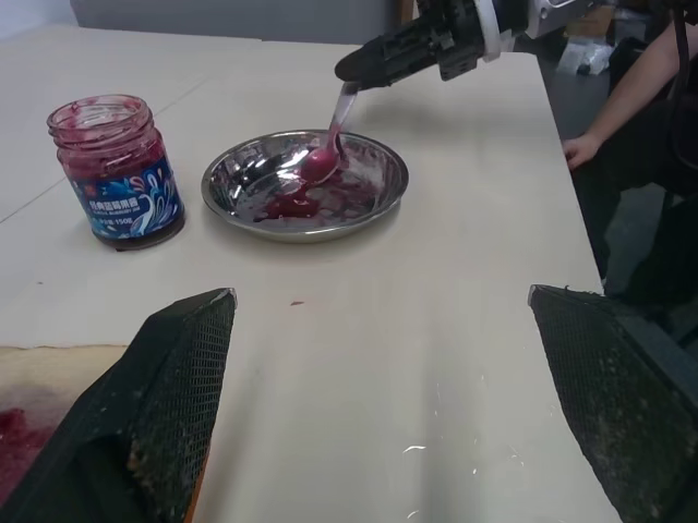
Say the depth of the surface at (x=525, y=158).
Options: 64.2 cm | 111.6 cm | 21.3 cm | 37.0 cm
37.0 cm
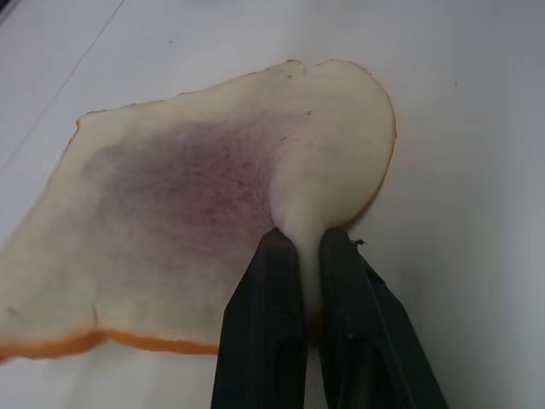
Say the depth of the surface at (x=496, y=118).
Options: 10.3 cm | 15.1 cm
10.3 cm
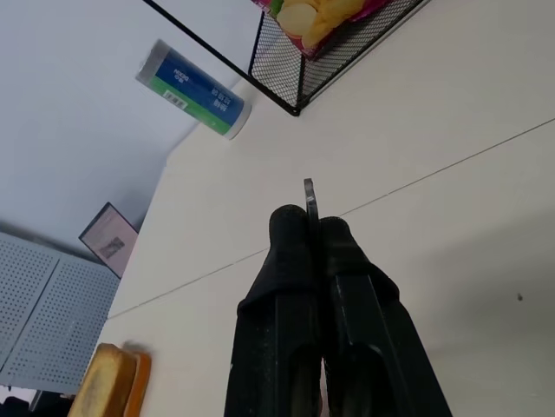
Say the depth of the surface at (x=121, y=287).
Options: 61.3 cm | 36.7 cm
61.3 cm
